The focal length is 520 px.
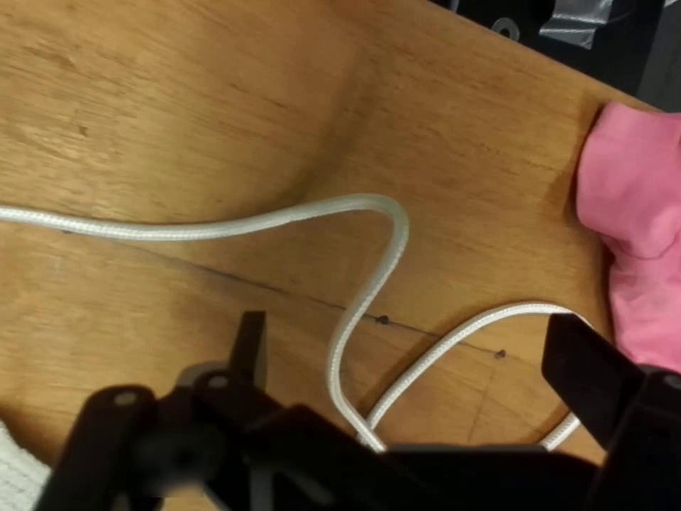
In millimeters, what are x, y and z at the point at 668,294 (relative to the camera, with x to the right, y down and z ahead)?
(160, 19, 265)

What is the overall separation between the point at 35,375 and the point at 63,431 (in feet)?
0.09

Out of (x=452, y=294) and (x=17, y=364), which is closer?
(x=17, y=364)

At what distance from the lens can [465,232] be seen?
256 millimetres

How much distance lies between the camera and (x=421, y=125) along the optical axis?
0.24 metres

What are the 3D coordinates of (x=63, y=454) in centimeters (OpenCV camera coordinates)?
(-4.9, 3.5, 8.9)

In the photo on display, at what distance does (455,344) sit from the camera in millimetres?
264

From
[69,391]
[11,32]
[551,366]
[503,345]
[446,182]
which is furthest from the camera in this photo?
[503,345]

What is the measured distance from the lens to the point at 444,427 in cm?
26.9

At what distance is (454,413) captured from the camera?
0.27 m

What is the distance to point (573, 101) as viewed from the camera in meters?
0.26

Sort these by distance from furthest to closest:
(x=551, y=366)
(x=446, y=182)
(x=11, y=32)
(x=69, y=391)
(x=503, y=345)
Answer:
(x=503, y=345), (x=446, y=182), (x=69, y=391), (x=11, y=32), (x=551, y=366)

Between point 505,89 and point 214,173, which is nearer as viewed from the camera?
point 214,173

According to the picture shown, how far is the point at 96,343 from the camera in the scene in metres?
0.22

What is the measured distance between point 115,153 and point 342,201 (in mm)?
98

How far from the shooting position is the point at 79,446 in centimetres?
9.0

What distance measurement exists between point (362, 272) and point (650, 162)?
0.15 metres

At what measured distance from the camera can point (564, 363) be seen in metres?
0.15

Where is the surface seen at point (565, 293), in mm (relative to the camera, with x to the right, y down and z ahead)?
(116, 20, 277)

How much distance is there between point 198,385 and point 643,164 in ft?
0.82

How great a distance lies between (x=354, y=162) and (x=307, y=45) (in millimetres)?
54

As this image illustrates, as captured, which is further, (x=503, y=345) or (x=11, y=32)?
(x=503, y=345)

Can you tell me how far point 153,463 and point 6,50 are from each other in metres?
0.17
